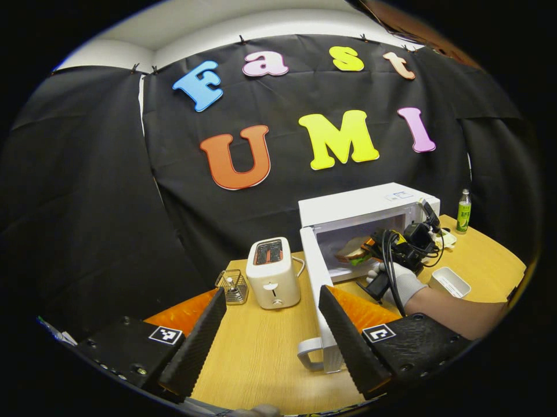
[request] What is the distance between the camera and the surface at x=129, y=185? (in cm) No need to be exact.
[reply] Around 56 cm
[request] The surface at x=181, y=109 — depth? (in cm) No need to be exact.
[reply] Around 66 cm
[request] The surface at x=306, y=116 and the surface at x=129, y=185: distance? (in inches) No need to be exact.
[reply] Around 32 in
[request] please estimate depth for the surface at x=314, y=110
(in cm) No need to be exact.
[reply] Around 72 cm
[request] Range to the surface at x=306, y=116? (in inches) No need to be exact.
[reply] Around 29 in
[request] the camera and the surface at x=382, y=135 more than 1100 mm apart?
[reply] Nope
